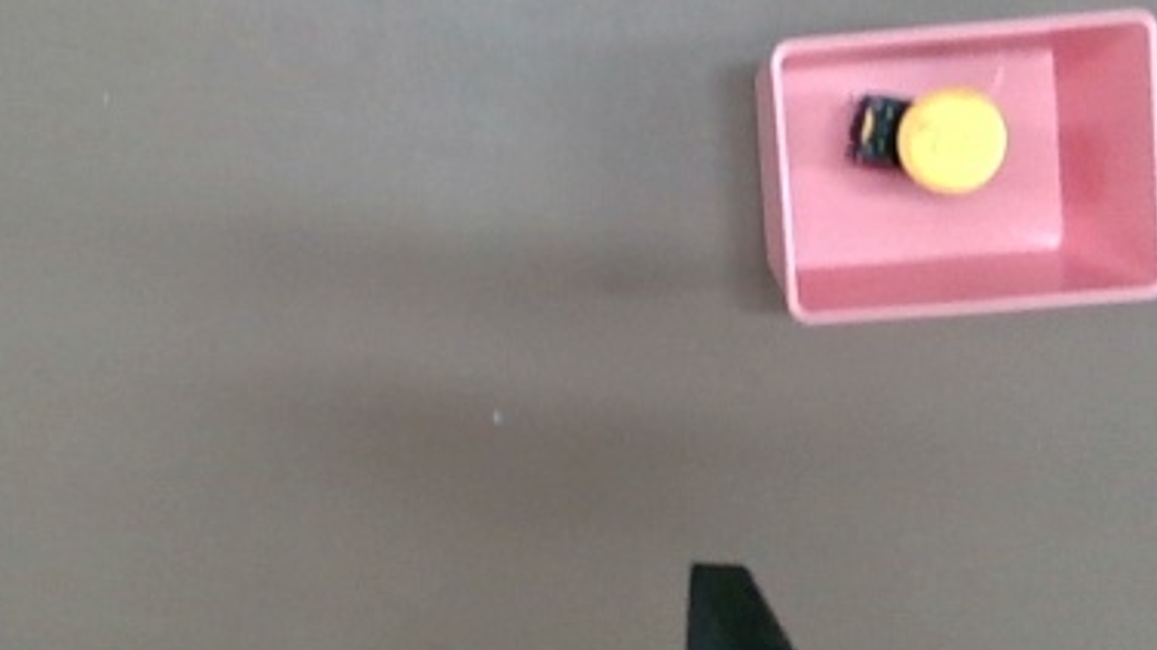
Given the pink box at column 1072, row 225 and the yellow button at column 949, row 133, the farther one from the lens is the pink box.
Edge to edge, the yellow button at column 949, row 133 spans 1.5 in.
